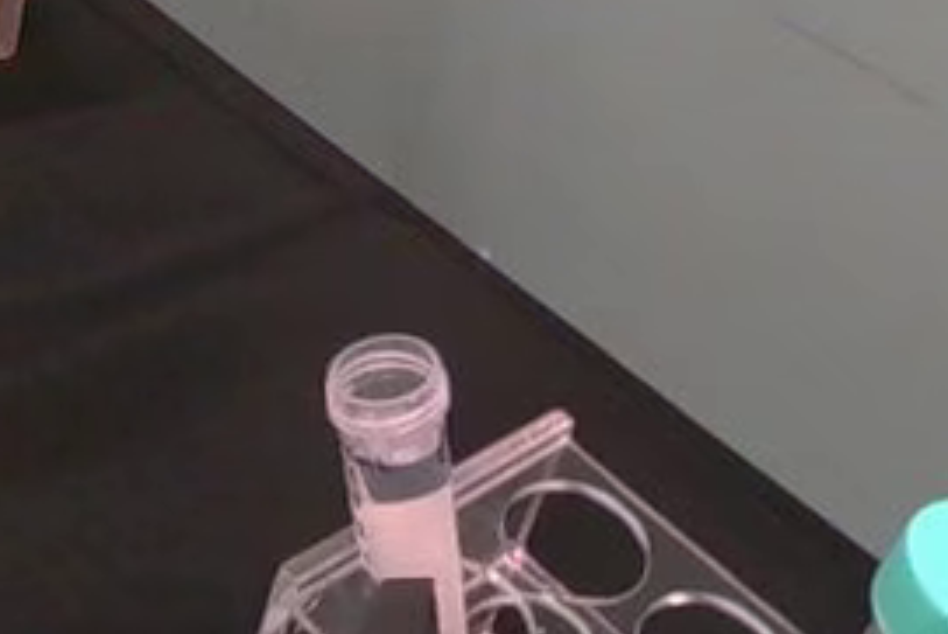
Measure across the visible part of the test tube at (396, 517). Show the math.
True span ~ 1.5 cm
Opposite edges: (356, 520), (454, 513)
Span in pixels = sqrt((454 - 356)**2 + (520 - 513)**2) = 98 px
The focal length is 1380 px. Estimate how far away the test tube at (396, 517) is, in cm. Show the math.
Distance = focal length * true span / span in pixels = 1380 * 1.5 / 98 = 21.1 cm
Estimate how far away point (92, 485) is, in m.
0.329
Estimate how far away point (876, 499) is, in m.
0.835
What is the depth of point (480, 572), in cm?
26.7
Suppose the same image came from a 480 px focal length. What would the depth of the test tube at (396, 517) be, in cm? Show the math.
Distance = focal length * true span / span in pixels = 480 * 1.5 / 98 = 7.3 cm
